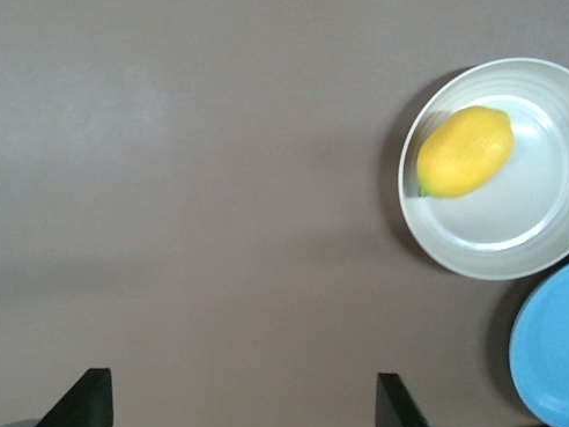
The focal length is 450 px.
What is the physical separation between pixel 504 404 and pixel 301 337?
233mm

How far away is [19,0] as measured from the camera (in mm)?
383

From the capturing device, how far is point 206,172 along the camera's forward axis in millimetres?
417

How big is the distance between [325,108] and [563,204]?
24.3 centimetres

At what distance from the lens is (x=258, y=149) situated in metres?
0.42

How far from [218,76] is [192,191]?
106 millimetres

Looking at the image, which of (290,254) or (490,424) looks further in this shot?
(490,424)

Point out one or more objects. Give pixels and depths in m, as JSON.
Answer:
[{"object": "lemon", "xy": [465, 151], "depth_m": 0.365}]

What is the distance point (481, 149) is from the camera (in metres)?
0.36

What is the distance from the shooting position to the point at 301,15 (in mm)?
397

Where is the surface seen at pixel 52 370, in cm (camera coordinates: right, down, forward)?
(-23.7, 16.1, 44.5)

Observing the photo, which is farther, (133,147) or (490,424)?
(490,424)

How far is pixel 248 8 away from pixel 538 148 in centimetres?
29.4

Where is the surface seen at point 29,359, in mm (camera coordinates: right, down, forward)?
(-259, 148, 442)

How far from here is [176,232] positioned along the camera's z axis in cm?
42.5

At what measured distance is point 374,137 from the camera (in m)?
0.42

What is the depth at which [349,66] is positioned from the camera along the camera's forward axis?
1.335 ft
